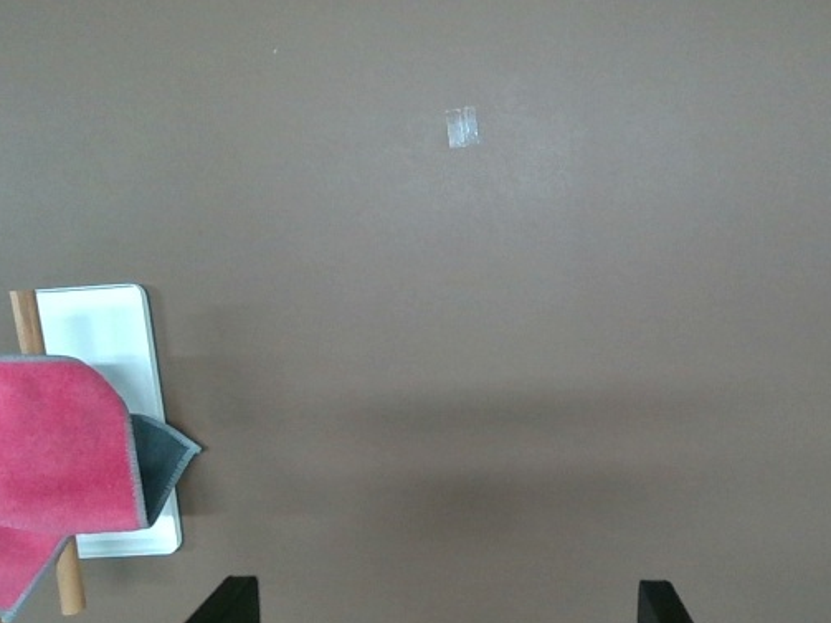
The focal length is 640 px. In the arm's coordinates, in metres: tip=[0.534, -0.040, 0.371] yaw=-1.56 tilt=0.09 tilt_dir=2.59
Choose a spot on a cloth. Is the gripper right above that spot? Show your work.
Cloth: at (42, 440)
Going straight down, the gripper lands at: (502, 347)
Gap right in the image ≈ -0.318 m
Gap up in the image ≈ -0.042 m
Image right, in the arm's axes = (cos(yaw), sin(yaw)) = (cos(-1.56), sin(-1.56)) = (0.011, -1.000)
Image up, in the arm's axes = (-sin(yaw), cos(yaw)) = (1.000, 0.011)
Move = gap right × image right + gap up × image up = -0.318 × (0.011, -1.000) + (-0.042) × (1.000, 0.011) = (-0.045, 0.318) m
Goal = tip + move = (0.534, -0.040) + (-0.045, 0.318) = (0.489, 0.278) m
Distance to move = √((-0.045)² + 0.318²) = 0.321 m
Lined up (within 0.02 m)? 0.321 ≥ 0.02, so no
